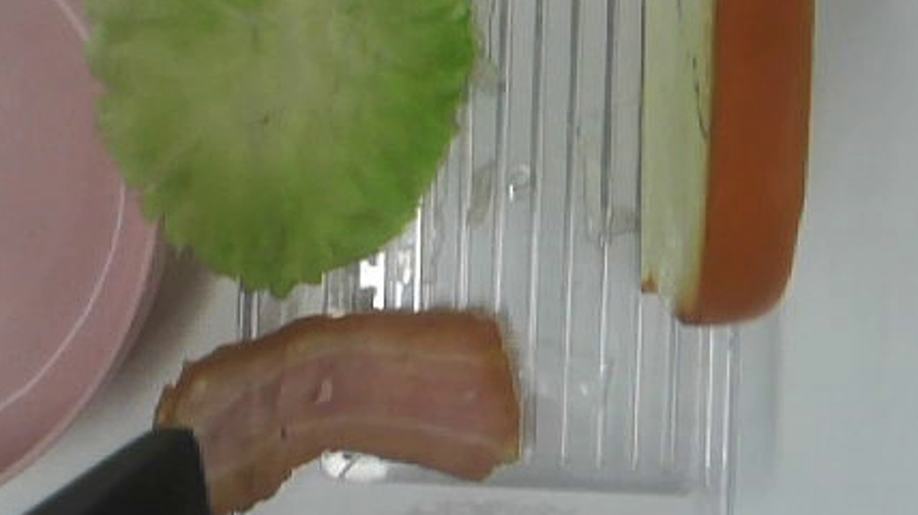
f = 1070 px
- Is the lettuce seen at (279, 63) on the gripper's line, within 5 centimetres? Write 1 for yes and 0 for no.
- 0
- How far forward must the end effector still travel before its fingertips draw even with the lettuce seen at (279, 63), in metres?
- about 0.180 metres
